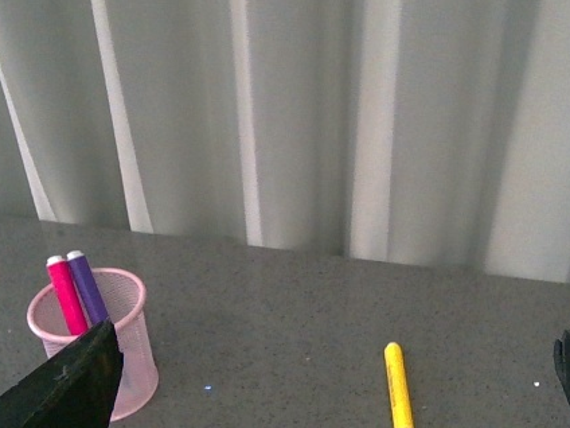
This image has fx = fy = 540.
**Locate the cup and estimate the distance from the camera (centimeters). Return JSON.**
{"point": [135, 377], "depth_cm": 43.3}

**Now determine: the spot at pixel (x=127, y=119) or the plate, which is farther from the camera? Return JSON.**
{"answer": null}

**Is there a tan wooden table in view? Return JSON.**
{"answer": false}

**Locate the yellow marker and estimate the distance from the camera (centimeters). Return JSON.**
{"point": [402, 409], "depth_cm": 42.8}

